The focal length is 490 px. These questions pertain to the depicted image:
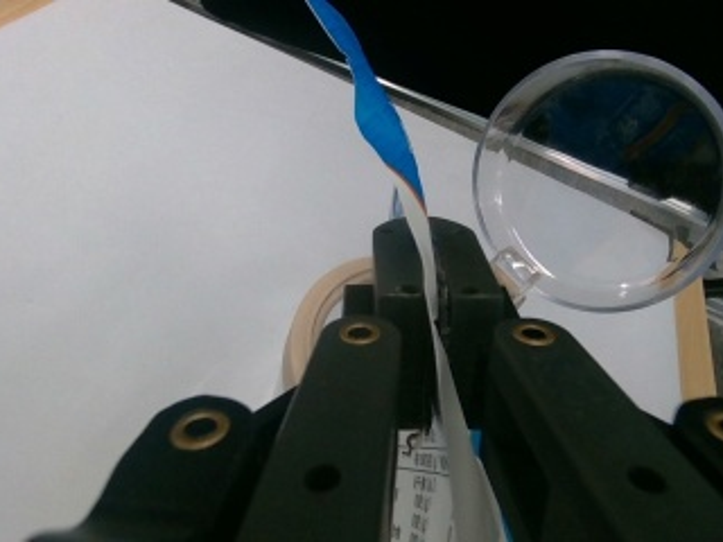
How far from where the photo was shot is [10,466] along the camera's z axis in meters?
0.199

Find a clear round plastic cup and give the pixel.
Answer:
(608, 181)

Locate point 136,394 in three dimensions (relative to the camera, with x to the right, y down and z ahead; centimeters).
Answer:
(-10.1, 5.5, 22.5)

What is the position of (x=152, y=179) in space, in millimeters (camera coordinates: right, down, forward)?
(-124, -54, 297)

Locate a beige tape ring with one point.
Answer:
[306,328]

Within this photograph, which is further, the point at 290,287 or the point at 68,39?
the point at 68,39

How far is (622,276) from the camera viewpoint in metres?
0.155

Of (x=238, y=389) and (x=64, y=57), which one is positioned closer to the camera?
(x=238, y=389)

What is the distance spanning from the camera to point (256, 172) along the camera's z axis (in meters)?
0.319

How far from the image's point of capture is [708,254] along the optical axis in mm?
130

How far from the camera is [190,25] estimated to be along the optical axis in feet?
1.283

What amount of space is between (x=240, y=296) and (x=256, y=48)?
23.1 cm

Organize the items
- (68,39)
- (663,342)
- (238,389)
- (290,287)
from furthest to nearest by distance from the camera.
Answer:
(68,39)
(663,342)
(290,287)
(238,389)

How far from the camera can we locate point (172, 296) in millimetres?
257

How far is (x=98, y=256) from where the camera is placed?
0.260 m

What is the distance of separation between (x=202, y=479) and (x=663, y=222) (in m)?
0.152

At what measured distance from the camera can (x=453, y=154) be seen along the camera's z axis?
376 mm

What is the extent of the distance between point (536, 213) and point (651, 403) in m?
0.194

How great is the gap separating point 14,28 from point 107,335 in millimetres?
250
